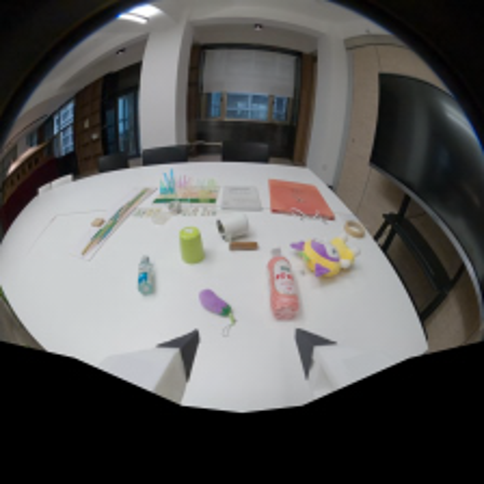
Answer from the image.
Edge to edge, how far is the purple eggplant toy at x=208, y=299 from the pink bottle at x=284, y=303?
8.4 cm
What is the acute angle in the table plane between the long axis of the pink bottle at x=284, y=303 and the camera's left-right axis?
89 deg
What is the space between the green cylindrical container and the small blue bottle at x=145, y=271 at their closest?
9.2 cm
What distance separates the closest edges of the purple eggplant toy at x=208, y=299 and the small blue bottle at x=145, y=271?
12.9 cm
